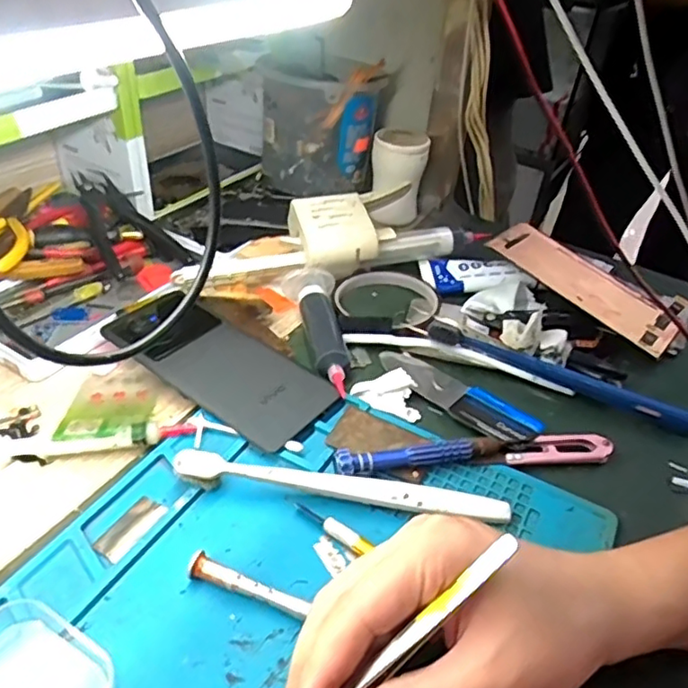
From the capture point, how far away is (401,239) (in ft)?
1.707

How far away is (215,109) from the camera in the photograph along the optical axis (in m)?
0.691

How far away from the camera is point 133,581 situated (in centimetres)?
29.5

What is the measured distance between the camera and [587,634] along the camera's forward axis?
0.223 metres

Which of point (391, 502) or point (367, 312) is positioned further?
point (367, 312)

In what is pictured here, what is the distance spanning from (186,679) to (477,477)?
189mm

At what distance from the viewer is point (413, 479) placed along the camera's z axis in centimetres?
35.4

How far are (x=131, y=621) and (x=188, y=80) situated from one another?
23.5 centimetres

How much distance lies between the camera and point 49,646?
0.873 ft

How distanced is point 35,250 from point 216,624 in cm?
32.9

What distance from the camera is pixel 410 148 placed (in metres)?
0.574

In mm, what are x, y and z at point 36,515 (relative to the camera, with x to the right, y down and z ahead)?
(-164, 91, 326)

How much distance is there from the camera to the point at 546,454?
0.373 m

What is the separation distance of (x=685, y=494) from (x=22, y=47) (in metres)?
0.492

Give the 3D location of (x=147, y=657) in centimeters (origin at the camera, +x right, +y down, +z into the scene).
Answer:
(-8.6, 13.8, 26.9)

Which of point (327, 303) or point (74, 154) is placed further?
point (74, 154)

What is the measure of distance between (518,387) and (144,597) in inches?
10.84

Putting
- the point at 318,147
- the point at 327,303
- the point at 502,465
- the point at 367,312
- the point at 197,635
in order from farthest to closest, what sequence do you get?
the point at 318,147
the point at 367,312
the point at 327,303
the point at 502,465
the point at 197,635

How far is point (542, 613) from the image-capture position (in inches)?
8.76

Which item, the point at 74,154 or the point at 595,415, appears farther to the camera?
the point at 74,154

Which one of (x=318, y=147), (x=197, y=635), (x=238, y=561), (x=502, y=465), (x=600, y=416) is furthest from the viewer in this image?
(x=318, y=147)

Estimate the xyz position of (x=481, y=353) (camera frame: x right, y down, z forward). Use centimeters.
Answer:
(9.9, 0.7, 44.0)

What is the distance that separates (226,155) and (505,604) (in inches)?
23.09
